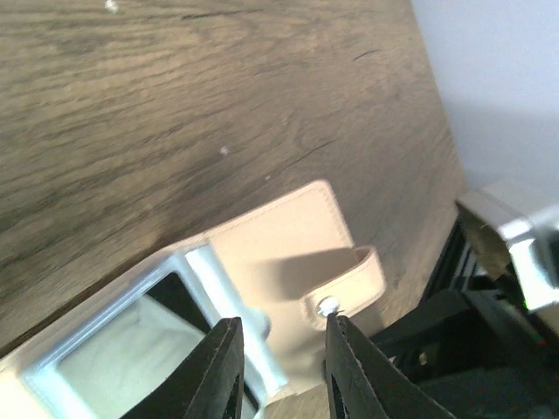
need distance the surface at (x=369, y=79) to the surface at (x=486, y=51)
(in cm) Digits only.

27.9

Give the depth of the surface at (x=73, y=373) relative to the camera. (in cm) Digits only.

11.5

Distance from camera: which is greater, the surface at (x=251, y=368) or the surface at (x=340, y=403)?

surface at (x=251, y=368)

which one closer to camera, the surface at (x=369, y=79) or the surface at (x=323, y=305)?

surface at (x=323, y=305)

